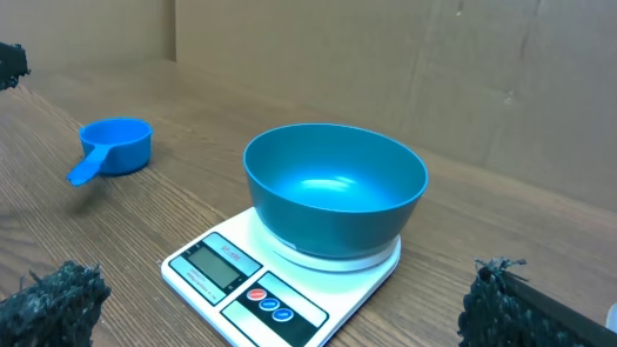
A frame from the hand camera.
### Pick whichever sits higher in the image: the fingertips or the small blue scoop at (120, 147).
the small blue scoop at (120, 147)

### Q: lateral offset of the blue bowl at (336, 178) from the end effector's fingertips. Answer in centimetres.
5.2 cm right

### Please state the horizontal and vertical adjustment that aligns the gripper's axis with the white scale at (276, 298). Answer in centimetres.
1.0 cm left; 16.6 cm down

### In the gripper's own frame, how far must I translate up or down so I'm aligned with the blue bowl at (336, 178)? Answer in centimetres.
13.8 cm down

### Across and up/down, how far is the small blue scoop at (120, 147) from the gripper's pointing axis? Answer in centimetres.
20.9 cm left; 12.6 cm down

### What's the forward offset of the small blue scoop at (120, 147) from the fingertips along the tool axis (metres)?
0.352 m

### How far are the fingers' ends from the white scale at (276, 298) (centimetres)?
22.7 cm

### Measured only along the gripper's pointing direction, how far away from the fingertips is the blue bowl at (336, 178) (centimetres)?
29.9 cm

